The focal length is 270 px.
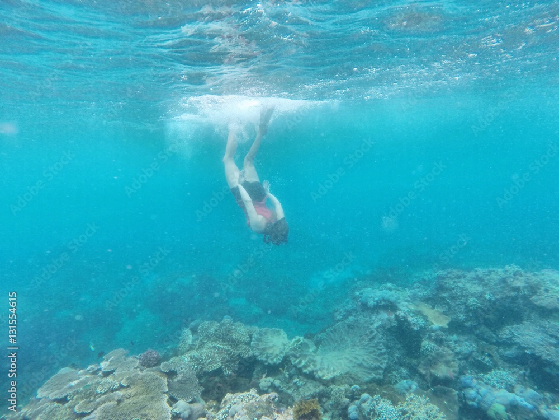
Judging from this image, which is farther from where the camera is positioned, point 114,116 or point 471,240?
point 471,240

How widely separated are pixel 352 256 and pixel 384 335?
16.5 m

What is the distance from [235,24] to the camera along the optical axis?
8883 millimetres

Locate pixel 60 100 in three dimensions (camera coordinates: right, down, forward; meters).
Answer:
(-13.46, -6.71, 16.62)

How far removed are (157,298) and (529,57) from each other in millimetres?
25060

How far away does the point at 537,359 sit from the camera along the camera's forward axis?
6.04 m

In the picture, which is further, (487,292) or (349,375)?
(487,292)

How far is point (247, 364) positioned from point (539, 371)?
641 cm

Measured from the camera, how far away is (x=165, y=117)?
22125mm

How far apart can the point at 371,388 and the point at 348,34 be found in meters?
11.3

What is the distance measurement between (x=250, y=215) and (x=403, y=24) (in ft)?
29.6

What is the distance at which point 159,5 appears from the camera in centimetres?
772

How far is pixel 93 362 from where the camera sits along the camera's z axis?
11469 mm

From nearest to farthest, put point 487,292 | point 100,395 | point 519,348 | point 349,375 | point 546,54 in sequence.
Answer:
point 100,395 → point 349,375 → point 519,348 → point 487,292 → point 546,54

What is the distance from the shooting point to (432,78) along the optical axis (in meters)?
17.5

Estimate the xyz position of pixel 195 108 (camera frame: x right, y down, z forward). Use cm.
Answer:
(-611, -742, 1981)

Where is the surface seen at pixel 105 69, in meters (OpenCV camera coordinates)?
(-7.71, -6.25, 12.04)

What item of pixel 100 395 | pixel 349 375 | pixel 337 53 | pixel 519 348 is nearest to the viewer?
pixel 100 395

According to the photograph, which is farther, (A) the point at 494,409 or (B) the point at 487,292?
(B) the point at 487,292

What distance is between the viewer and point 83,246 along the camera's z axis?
3284 centimetres

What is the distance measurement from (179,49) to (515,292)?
44.9ft

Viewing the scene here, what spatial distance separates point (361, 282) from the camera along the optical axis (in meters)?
15.0

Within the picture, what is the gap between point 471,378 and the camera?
5484mm
